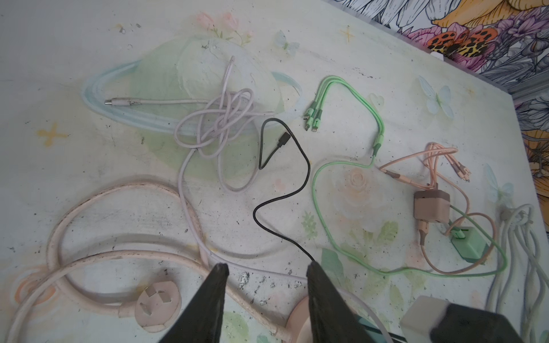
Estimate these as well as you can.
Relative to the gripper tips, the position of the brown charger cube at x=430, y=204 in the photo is higher.
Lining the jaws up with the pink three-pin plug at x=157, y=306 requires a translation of 9.7 centimeters left and 9.6 centimeters down.
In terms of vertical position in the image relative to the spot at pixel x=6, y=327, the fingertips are further up.
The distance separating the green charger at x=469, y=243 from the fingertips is 42.2 centimeters.
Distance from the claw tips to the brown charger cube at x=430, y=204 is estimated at 34.1 centimeters.
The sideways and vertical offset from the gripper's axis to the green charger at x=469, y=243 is 34.6 centimeters right and 17.0 centimeters down.
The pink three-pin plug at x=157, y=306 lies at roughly 17.3 centimeters from the camera.
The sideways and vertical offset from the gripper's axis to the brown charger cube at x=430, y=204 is 26.6 centimeters right and 10.5 centimeters down.
